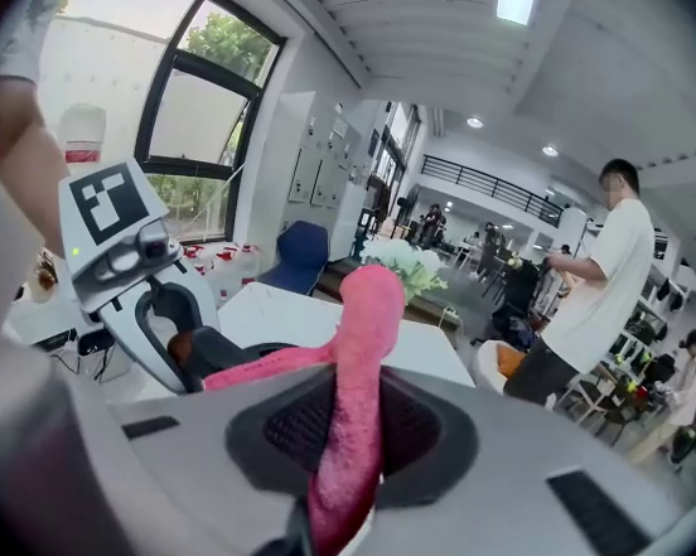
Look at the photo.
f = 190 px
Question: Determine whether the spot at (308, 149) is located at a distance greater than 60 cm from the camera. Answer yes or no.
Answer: yes

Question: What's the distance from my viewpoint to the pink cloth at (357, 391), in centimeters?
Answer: 8.8 cm

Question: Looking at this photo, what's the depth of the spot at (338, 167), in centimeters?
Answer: 177.7 cm

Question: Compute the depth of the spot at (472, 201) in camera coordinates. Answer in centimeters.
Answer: 432.8 cm

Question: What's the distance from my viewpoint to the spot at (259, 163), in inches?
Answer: 57.8 in

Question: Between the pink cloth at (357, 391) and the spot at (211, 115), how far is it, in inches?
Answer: 88.4 in

